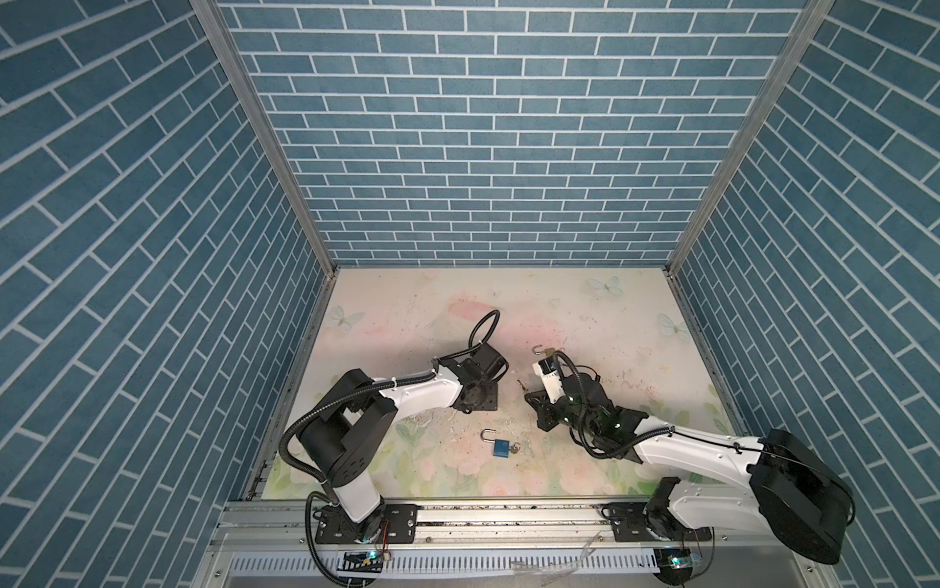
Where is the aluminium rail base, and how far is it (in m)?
(247, 542), 0.734 m
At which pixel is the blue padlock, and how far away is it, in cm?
(501, 448), 84.8 cm
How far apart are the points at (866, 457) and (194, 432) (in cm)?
123.0
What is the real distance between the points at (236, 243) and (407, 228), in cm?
46.7
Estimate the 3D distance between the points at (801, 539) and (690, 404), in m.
0.532
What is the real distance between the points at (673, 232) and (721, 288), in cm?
24.5
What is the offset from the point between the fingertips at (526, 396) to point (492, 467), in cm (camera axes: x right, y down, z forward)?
-7.9, 15.9, -1.8
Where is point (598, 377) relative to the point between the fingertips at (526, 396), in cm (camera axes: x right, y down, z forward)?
13.1, -7.1, -12.1
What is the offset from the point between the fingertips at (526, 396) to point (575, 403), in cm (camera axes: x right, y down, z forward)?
7.0, -3.7, -18.6
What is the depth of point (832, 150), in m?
0.699
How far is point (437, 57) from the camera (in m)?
0.784
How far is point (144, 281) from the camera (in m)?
0.585
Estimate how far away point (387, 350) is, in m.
1.028
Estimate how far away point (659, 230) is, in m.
1.164
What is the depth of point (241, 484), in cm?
83.2
